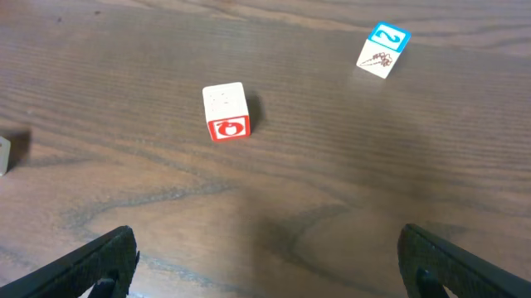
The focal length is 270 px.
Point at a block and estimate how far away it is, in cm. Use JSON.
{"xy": [387, 40], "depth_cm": 22.2}
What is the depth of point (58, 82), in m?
0.24
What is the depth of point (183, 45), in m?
0.26
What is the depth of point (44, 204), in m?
0.19
